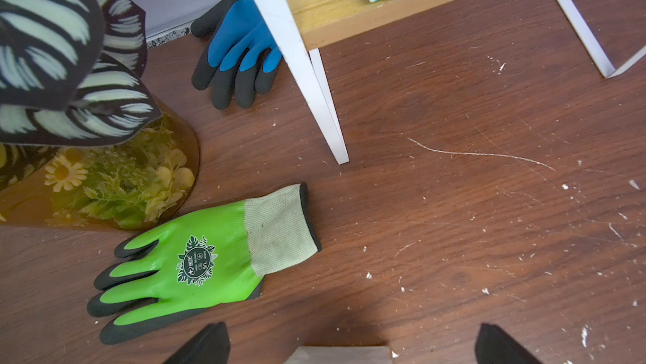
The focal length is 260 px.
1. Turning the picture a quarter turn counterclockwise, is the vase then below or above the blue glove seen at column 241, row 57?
Below
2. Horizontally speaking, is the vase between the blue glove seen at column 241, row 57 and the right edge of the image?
No
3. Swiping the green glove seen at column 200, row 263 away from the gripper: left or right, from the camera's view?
Left
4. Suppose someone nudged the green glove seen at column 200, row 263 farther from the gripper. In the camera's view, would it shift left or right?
Left
